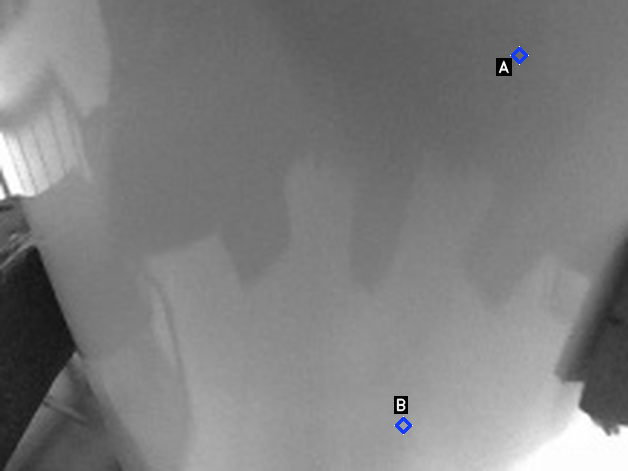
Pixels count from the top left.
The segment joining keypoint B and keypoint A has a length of 4.4 cm.
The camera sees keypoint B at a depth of 7.2 cm.
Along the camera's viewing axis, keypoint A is 4.4 cm out.
